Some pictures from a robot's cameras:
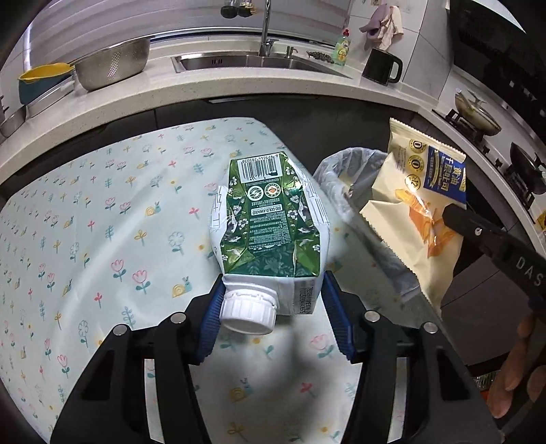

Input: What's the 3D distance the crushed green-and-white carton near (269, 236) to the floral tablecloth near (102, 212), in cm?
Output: 21.6 centimeters
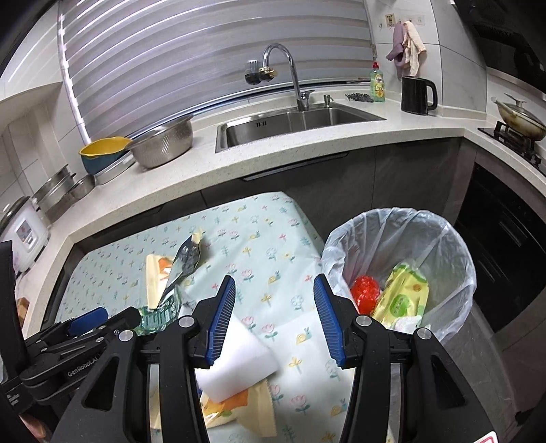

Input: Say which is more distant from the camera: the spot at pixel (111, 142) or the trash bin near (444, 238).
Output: The spot at pixel (111, 142)
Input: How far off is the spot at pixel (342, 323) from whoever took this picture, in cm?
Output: 7.9 centimeters
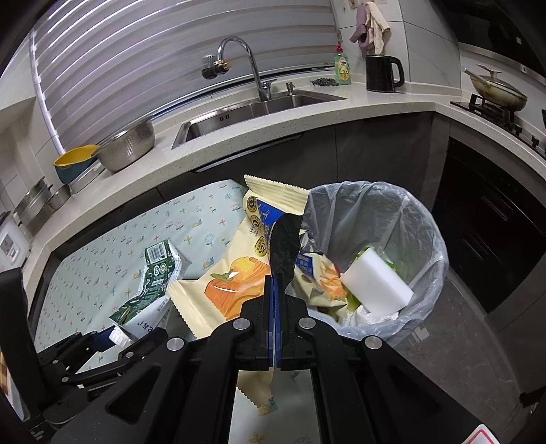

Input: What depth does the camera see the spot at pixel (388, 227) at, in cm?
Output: 33.3 centimeters
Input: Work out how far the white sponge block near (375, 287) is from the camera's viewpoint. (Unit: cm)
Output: 26.8 centimeters
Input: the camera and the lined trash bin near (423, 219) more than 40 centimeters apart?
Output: No
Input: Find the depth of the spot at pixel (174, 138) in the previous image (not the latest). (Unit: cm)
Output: 57.9 centimeters
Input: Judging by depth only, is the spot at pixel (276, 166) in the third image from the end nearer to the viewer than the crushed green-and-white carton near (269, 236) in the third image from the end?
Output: No
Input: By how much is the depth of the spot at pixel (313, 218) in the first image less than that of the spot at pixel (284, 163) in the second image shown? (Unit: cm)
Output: 37.3 centimeters
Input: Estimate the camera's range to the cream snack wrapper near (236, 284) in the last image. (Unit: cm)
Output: 14.2 centimeters
